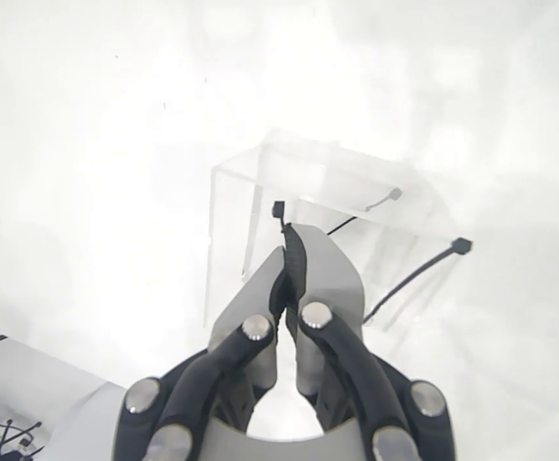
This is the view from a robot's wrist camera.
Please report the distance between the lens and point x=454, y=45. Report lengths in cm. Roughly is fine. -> 10
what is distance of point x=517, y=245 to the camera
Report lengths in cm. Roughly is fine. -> 13
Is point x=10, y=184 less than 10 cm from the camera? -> no
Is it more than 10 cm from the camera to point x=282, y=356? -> yes
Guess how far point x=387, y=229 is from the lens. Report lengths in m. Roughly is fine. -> 0.14
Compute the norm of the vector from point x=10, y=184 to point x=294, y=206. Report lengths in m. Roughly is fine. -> 0.21
